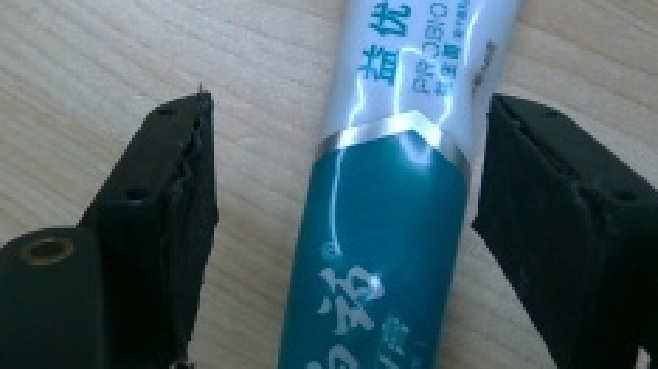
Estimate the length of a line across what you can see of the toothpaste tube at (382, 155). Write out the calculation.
True span ≈ 3.2 cm
Endpoints: (320, 144), (469, 172)
Span in the image = √((469 - 320)² + (172 - 144)²) = 152 px
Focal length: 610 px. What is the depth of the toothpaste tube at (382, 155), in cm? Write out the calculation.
Distance from the camera = focal length × true span / span in the image = 610 × 3.2 / 152 = 12.8 cm
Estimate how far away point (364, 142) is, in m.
0.13
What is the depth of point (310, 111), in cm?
14.8
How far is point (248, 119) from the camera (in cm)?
14.8
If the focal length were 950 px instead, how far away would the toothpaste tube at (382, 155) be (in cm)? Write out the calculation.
Distance from the camera = focal length × true span / span in the image = 950 × 3.2 / 152 = 20.0 cm
